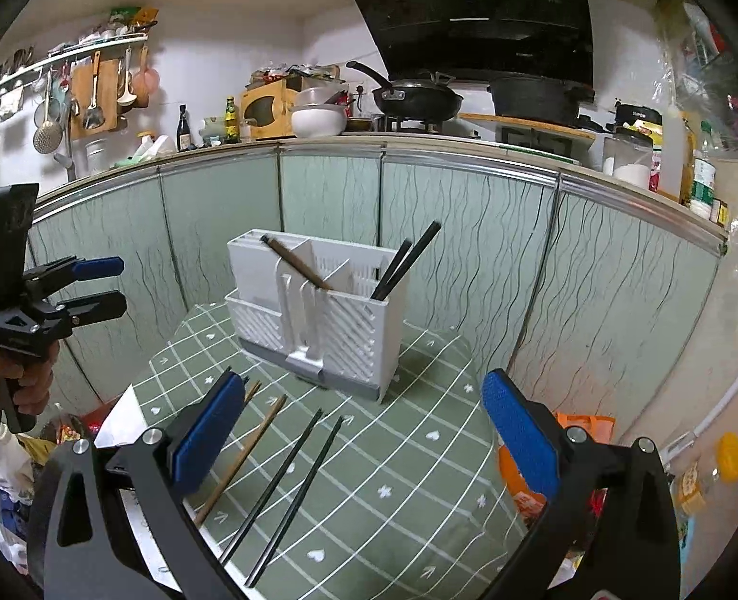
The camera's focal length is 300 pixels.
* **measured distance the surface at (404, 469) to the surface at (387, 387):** 4.8 inches
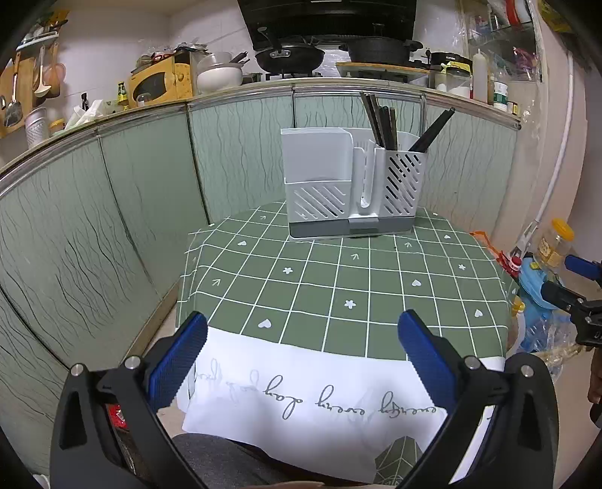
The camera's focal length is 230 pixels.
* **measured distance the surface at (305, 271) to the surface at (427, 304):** 7.2 inches
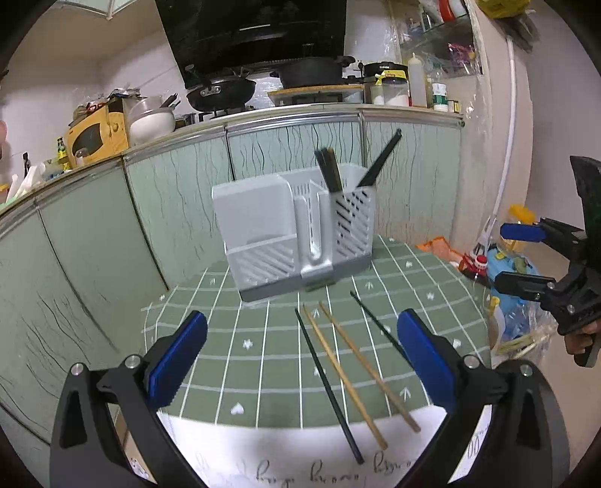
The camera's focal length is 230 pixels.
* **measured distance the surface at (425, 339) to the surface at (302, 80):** 39.9 inches
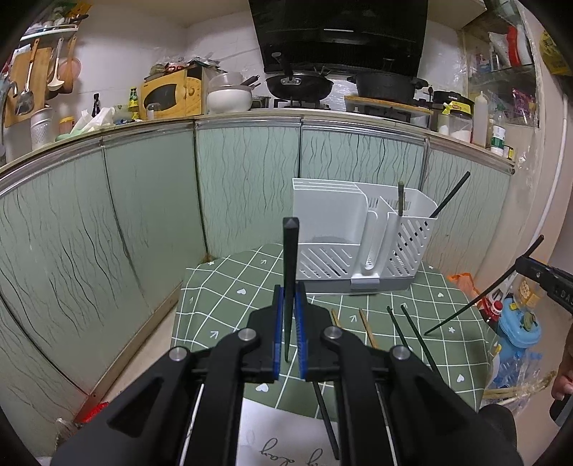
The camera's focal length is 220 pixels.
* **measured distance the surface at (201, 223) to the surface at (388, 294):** 35.1 inches
